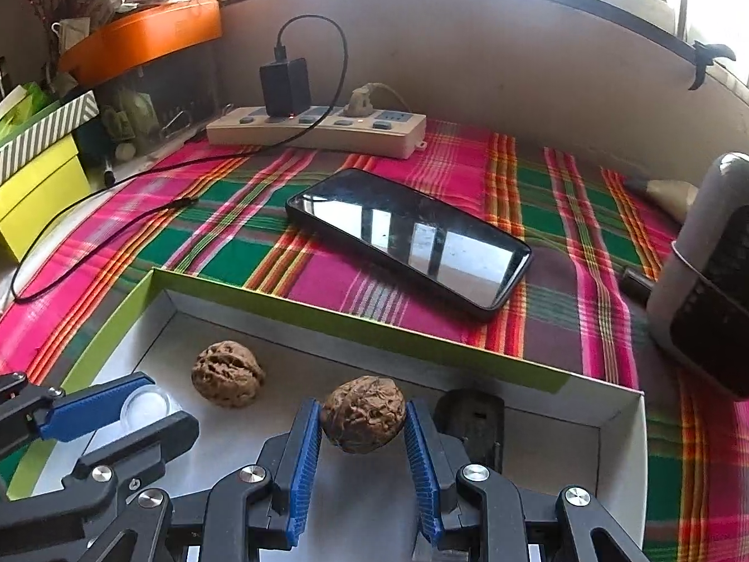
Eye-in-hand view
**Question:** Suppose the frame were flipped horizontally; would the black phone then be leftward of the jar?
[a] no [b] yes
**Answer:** b

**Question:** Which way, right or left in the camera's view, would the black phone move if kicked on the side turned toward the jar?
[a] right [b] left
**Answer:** a

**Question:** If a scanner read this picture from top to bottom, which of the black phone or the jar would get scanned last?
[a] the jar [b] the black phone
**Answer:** a

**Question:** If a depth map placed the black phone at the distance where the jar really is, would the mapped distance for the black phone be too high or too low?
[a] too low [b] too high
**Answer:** a

